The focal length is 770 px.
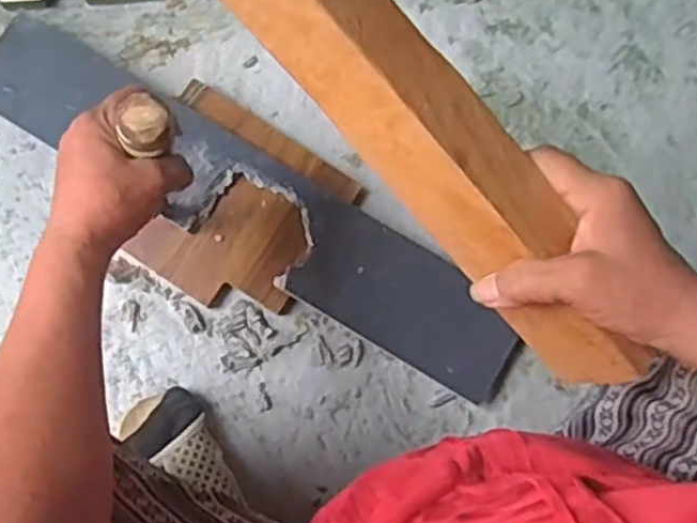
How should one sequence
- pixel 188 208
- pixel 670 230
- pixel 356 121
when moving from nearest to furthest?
pixel 356 121 → pixel 188 208 → pixel 670 230

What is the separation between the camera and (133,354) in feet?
2.20

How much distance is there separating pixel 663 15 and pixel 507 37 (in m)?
0.15

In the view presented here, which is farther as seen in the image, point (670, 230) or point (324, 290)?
point (670, 230)

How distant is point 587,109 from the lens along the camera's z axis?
0.75 m

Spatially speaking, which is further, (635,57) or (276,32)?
(635,57)

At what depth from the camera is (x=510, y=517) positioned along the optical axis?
297 mm

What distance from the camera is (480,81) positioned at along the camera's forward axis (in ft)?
2.43

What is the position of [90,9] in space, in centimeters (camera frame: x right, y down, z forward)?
(-25.1, -24.5, 70.8)

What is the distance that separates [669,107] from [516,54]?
0.15 meters

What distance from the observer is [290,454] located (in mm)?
676

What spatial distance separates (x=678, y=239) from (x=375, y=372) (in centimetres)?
30.3

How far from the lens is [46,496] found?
0.30m

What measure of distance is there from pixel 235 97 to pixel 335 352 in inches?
9.99

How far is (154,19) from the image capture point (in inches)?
28.13

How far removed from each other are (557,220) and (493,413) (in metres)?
0.33

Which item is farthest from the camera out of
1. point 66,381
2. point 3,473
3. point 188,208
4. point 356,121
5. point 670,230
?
point 670,230

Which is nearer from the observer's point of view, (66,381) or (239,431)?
(66,381)

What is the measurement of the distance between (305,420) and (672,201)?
1.292 feet

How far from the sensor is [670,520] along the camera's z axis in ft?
0.88

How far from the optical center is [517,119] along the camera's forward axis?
0.74 meters

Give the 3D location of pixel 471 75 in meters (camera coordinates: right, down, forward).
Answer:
(0.114, -0.177, 0.743)

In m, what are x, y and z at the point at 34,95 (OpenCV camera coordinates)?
(-0.282, -0.149, 0.654)
